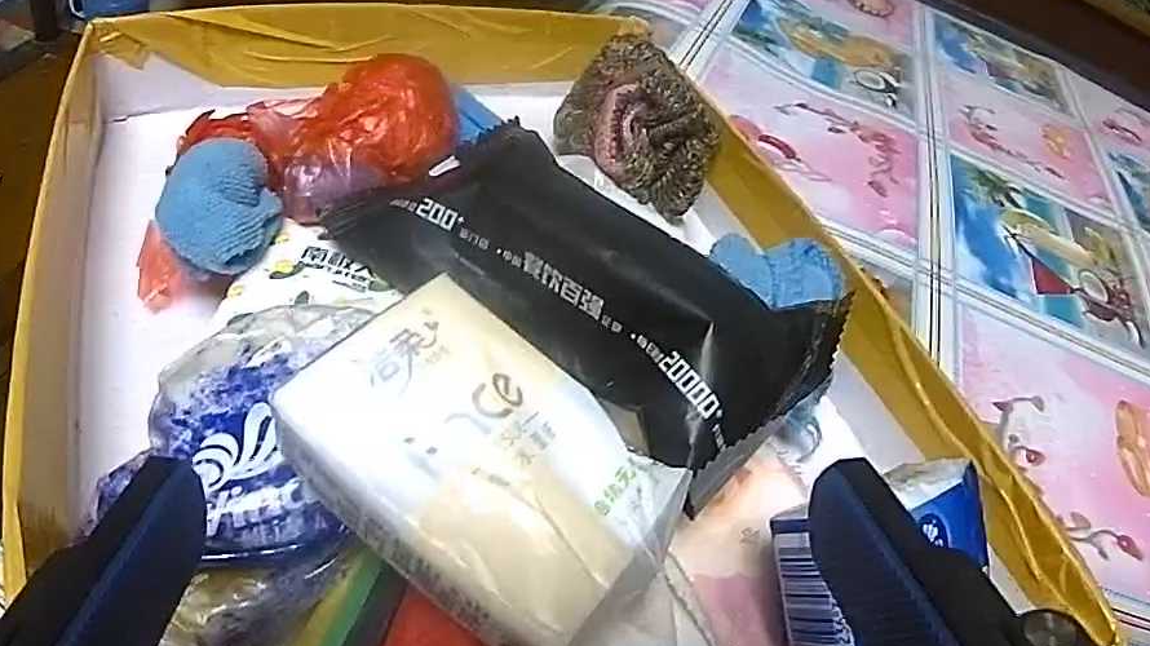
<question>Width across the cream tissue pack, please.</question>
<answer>about 6.7 cm</answer>
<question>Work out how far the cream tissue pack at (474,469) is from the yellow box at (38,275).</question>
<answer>about 11.7 cm</answer>
